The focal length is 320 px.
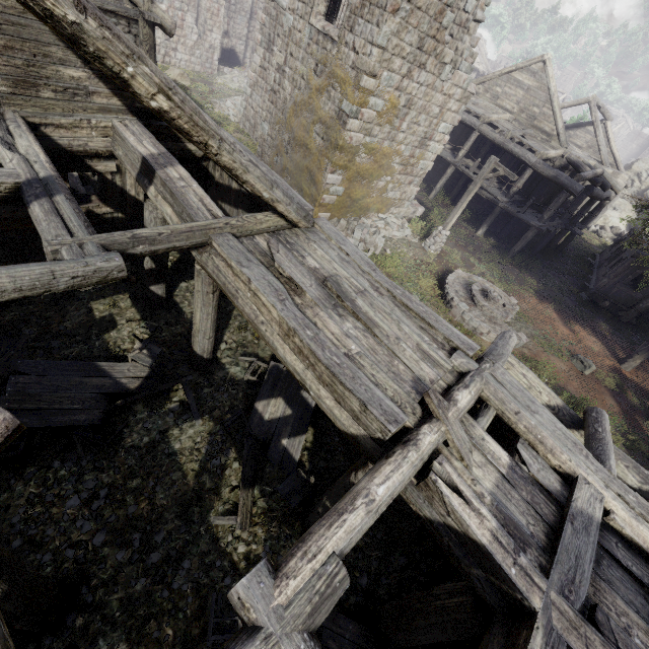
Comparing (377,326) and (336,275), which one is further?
(336,275)

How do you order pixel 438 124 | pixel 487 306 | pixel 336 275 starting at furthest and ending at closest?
pixel 438 124
pixel 487 306
pixel 336 275

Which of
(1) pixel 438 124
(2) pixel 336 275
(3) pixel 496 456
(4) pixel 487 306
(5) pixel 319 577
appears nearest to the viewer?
(5) pixel 319 577

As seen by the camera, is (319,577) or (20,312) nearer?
(319,577)

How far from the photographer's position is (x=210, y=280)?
630 cm

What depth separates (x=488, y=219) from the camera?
20000 millimetres

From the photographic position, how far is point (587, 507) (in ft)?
14.2

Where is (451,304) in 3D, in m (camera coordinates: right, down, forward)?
(5.17, -0.80, 13.17)

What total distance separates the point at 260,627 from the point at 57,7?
17.4 ft

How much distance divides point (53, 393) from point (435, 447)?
309 inches

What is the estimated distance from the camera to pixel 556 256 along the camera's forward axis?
74.5 ft

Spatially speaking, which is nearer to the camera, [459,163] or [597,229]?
[459,163]

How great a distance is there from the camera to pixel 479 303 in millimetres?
13242

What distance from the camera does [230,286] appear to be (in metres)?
5.56

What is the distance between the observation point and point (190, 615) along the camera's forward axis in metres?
5.81

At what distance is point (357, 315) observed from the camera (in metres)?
5.46

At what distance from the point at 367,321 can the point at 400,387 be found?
125cm

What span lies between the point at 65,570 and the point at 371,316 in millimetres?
7130

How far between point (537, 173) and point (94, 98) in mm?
20362

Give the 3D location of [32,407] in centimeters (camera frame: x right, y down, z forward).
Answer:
(-607, 172, 676)

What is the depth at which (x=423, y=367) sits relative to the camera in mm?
5223

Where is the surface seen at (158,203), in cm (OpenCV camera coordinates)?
(-337, -246, 659)

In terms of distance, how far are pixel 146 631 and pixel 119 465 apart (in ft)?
9.82
